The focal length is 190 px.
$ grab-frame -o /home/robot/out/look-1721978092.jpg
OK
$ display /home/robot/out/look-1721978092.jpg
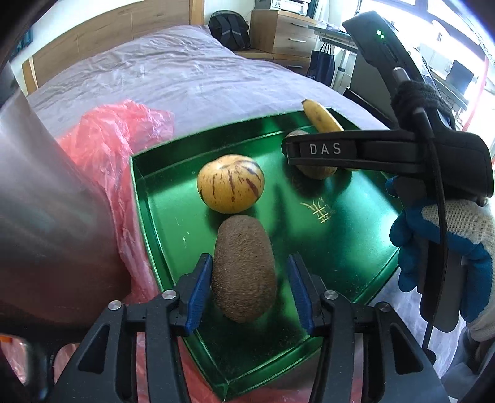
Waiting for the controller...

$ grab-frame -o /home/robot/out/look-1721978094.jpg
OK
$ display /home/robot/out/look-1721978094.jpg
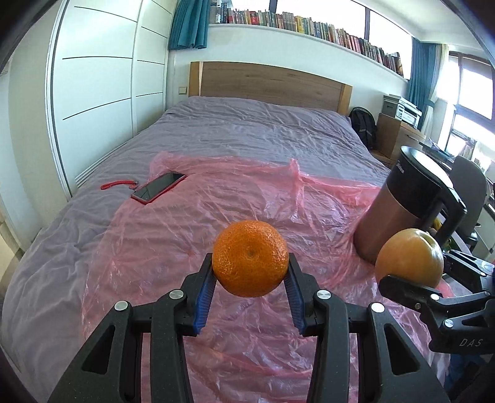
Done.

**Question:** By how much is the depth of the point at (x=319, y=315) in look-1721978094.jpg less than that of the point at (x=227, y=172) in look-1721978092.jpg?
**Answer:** 6.9 cm.

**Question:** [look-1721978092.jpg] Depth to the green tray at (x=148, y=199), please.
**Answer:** 16.8 cm.

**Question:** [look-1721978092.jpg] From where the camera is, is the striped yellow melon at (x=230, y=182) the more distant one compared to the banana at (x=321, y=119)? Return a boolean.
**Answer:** False

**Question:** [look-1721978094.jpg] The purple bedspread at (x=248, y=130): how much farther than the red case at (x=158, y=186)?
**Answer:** 47.0 cm.

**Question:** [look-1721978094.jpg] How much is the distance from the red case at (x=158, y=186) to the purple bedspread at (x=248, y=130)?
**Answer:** 63.0 cm.

